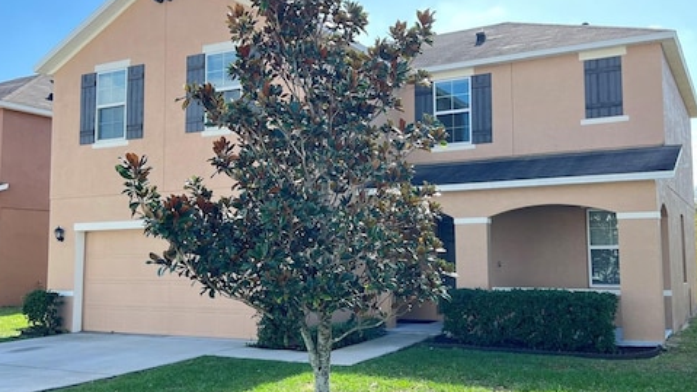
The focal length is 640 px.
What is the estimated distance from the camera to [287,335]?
11817mm

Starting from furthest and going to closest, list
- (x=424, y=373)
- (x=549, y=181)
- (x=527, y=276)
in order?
(x=527, y=276) > (x=549, y=181) > (x=424, y=373)

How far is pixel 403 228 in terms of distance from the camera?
23.7ft

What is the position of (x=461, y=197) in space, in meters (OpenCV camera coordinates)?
(2.31, 0.03, 12.94)

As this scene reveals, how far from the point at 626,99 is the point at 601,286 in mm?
4035

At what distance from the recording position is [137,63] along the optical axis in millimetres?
15403

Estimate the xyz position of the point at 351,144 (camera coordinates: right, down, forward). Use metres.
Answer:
(0.03, -0.56, 7.00)

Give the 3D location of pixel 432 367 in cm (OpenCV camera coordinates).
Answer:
(129, 262, 976)

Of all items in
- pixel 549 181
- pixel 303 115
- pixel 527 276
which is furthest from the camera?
pixel 527 276

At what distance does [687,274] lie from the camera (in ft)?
53.1

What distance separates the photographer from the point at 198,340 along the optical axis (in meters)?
13.7

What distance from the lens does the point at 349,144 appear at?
7005mm

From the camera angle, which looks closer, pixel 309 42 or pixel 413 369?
pixel 309 42

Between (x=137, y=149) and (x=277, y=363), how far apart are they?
6907 millimetres

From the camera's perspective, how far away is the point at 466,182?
1272 centimetres

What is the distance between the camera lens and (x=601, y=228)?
13.8 metres

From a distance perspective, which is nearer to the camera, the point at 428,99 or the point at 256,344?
the point at 256,344

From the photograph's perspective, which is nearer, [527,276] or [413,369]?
[413,369]

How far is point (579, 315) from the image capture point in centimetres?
1078

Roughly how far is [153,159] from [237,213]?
27.3ft

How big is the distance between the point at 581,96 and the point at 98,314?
1222cm

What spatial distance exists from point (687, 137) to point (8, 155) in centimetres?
2135

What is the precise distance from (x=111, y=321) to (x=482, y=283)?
8.85m
